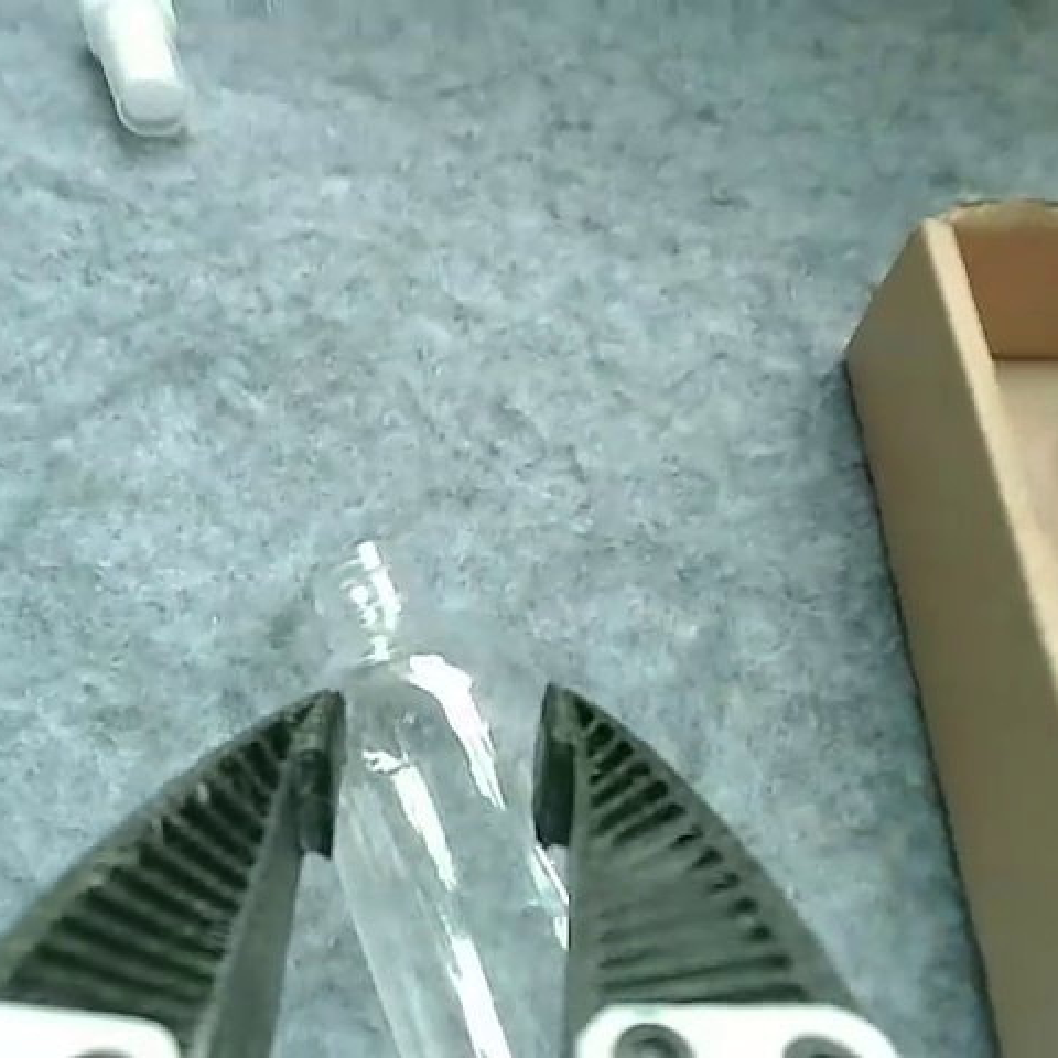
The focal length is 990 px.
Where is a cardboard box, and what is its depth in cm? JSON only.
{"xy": [979, 351], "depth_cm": 17.0}
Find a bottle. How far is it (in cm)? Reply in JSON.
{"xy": [450, 887], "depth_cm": 16.9}
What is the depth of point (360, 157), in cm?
23.9
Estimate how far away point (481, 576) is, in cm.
19.4
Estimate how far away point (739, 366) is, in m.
0.217
